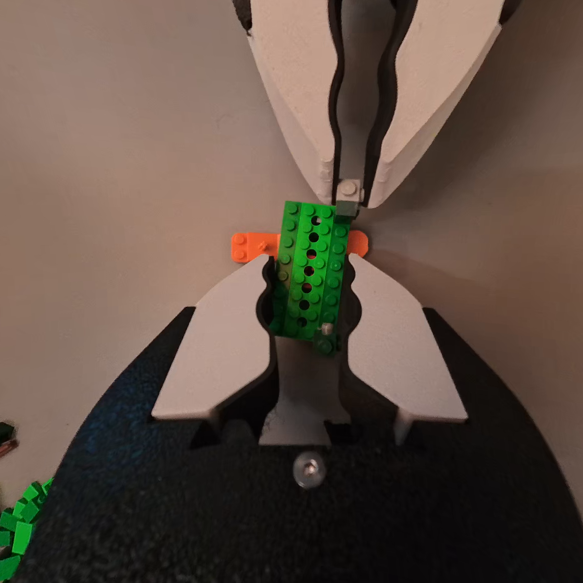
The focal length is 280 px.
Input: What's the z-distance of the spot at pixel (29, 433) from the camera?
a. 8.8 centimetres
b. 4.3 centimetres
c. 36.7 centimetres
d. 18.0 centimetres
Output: d. 18.0 centimetres
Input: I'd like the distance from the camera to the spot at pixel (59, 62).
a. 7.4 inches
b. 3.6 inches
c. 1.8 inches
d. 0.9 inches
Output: a. 7.4 inches
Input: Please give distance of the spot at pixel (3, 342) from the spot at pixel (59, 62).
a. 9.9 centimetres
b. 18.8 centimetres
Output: b. 18.8 centimetres
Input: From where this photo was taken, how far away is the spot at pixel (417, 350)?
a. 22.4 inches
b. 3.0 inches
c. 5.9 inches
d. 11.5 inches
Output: b. 3.0 inches
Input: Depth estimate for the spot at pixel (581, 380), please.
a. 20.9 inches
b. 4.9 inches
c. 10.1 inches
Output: b. 4.9 inches
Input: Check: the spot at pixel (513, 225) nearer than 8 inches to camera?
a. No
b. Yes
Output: b. Yes
